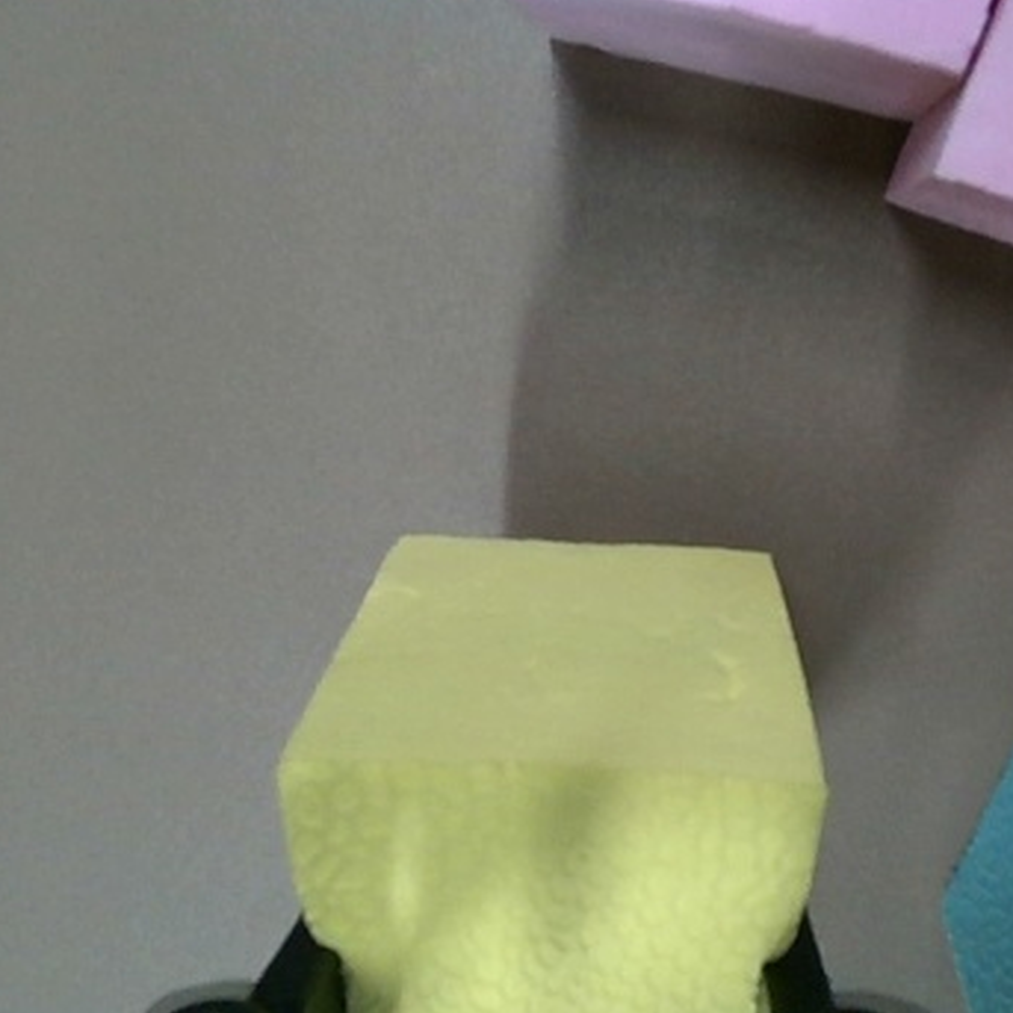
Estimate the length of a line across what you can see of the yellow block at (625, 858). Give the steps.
Real span ≈ 5.9 cm
Opposite edges: (289, 839), (811, 869)
Span in the image = sqrt((811 - 289)^2 + (869 - 839)^2) = 523 px
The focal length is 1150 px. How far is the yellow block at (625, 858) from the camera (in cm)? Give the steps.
Depth = focal length * real span / span in the image = 1150 * 5.9 / 523 = 13.0 cm
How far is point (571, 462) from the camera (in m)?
0.209
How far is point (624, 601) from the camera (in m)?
0.166
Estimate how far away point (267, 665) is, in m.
0.226
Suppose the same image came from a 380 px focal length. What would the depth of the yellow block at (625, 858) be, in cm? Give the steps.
Depth = focal length * real span / span in the image = 380 * 5.9 / 523 = 4.3 cm
